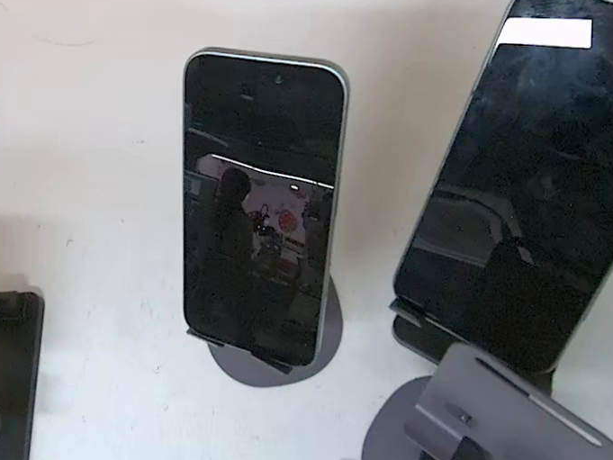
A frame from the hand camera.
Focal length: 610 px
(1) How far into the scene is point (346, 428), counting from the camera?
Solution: 364 millimeters
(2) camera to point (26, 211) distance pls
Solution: 421 millimeters
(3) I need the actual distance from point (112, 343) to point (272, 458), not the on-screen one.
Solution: 115 millimeters
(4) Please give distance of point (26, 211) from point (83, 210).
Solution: 47 millimeters
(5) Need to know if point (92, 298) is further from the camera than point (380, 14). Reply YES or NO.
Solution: NO
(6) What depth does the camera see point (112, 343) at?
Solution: 384 millimeters
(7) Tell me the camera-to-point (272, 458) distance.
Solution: 360 millimeters
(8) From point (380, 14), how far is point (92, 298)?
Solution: 282 millimeters
